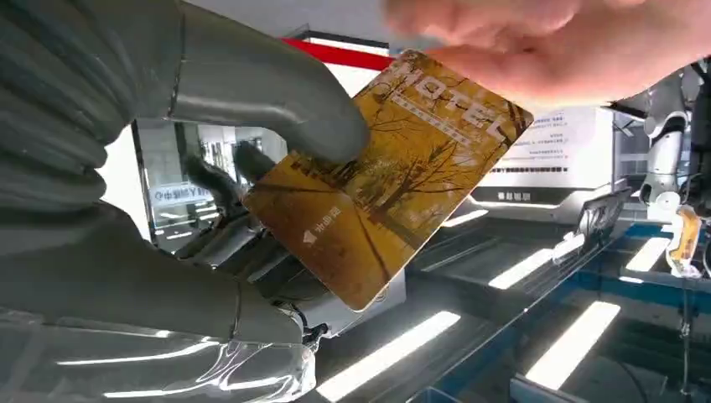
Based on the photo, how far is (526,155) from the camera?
7.346m

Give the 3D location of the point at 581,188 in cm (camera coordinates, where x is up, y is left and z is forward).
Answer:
(30.3, -426.7, 681.1)

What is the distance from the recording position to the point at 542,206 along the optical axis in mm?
7303

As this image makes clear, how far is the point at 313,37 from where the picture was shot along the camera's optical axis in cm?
315.8

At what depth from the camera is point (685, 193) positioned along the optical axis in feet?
4.586

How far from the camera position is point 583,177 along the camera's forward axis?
6.767 meters

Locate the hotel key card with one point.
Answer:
[395,181]

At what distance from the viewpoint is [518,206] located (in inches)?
300.27

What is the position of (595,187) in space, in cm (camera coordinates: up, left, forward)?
(31.3, -444.7, 666.9)

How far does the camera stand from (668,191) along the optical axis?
54.84 inches

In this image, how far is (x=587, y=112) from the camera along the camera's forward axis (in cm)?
652.4
